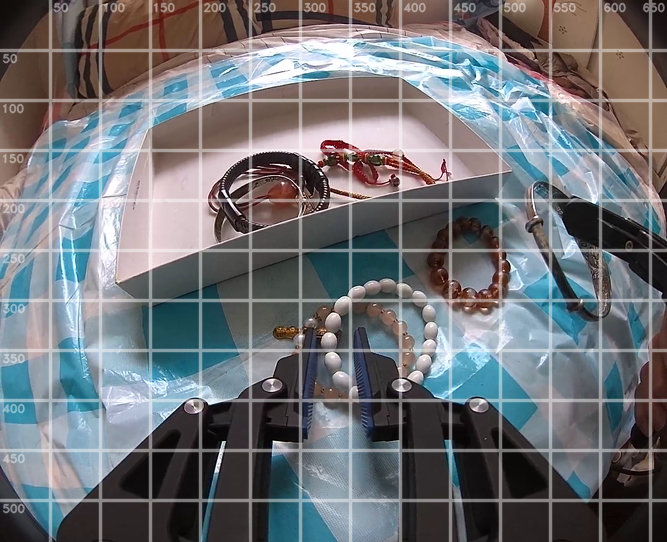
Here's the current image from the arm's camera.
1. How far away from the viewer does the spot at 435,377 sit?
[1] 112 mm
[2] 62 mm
1
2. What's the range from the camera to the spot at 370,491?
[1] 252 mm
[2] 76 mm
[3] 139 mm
2
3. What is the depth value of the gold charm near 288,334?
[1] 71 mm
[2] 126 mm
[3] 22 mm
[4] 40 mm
2
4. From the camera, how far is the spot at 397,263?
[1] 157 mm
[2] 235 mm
1
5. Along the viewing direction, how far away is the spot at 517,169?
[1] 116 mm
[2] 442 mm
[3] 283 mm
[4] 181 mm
4
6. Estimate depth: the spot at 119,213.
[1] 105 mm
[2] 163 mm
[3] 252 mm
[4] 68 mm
2
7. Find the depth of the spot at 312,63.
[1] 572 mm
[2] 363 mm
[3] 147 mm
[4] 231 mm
2
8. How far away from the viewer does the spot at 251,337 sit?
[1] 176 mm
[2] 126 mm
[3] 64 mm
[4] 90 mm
2
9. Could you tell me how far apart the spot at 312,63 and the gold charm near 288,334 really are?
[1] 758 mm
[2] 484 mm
2
